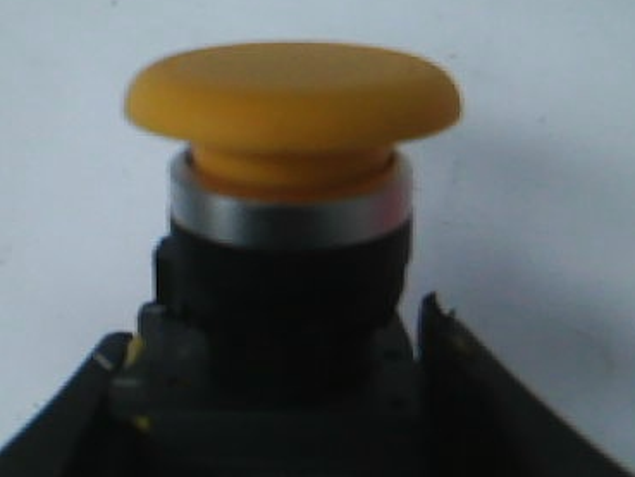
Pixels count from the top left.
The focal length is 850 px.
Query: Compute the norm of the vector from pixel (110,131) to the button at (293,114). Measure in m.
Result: about 0.178 metres
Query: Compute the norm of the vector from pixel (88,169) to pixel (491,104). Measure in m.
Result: about 0.120 metres
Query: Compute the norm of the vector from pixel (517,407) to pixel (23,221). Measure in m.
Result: about 0.199 metres
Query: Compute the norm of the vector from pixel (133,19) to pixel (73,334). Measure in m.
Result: about 0.097 metres
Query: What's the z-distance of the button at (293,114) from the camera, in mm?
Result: about 84 millimetres
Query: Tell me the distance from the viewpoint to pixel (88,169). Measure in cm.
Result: about 25.3 centimetres
